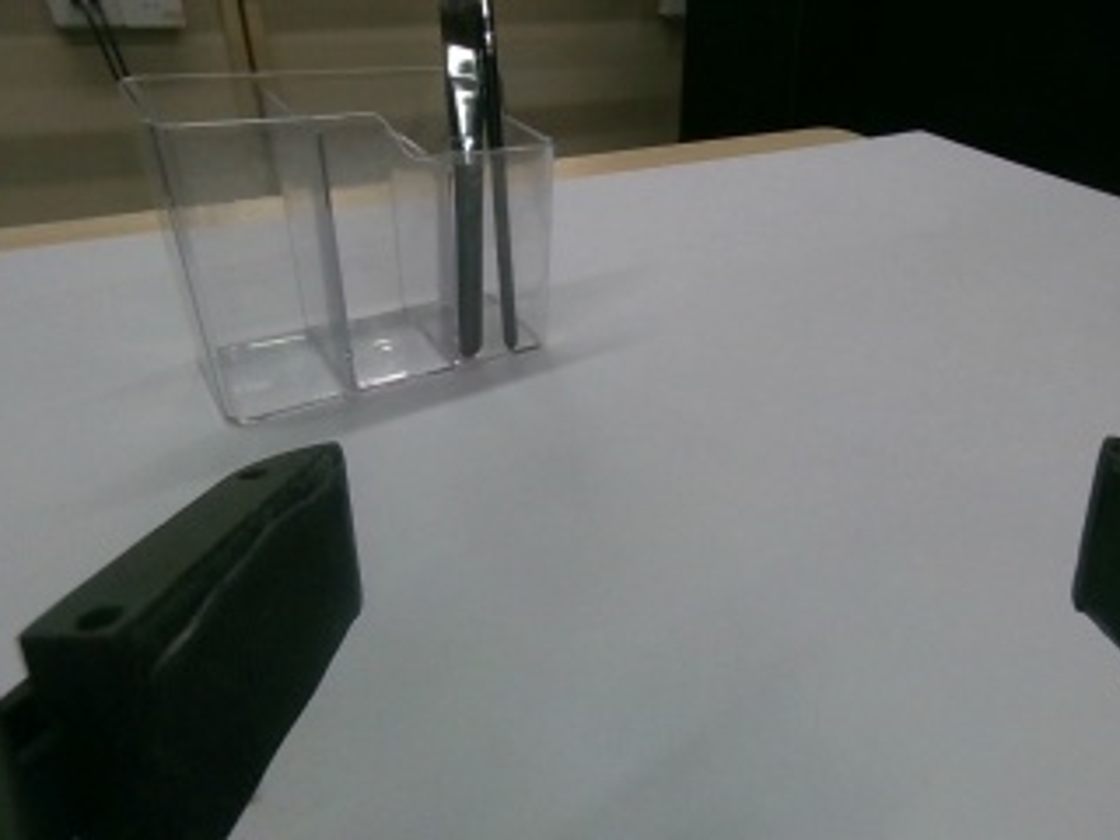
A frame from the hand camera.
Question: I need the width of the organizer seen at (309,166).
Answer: 12.6 cm

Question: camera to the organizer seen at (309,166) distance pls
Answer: 22.9 cm

